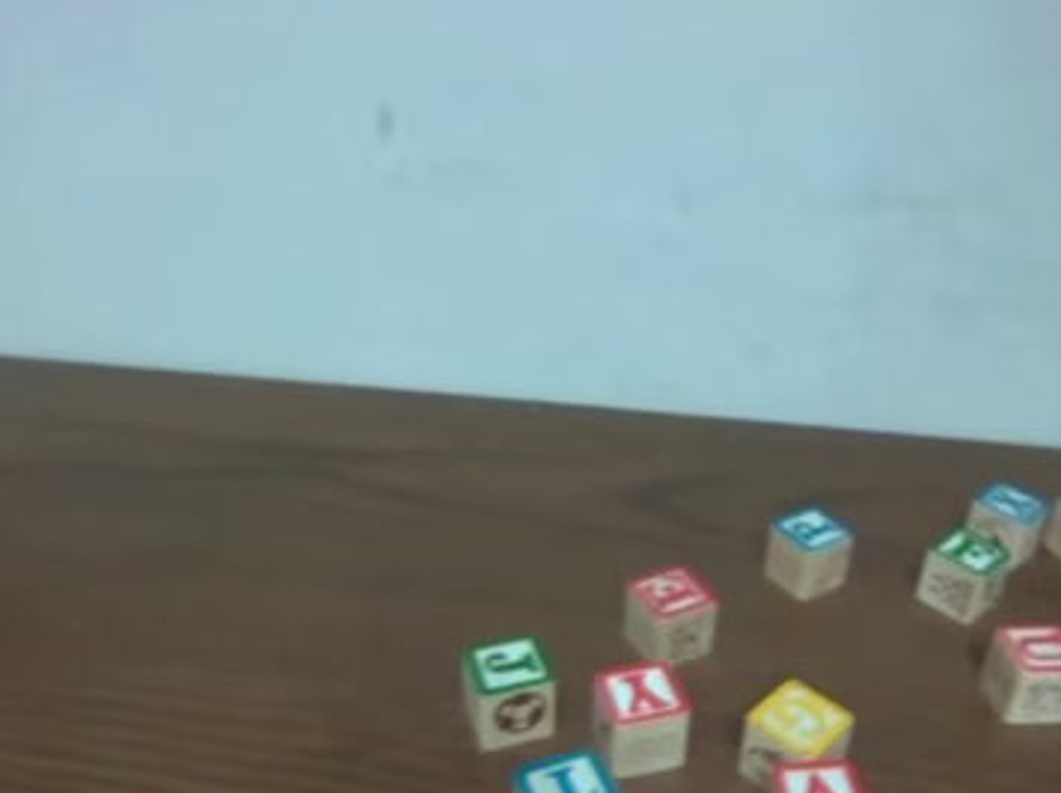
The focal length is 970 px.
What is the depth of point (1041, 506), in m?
0.497
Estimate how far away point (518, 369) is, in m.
0.622
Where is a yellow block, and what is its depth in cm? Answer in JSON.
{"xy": [800, 717], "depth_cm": 36.6}
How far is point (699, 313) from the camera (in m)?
0.590
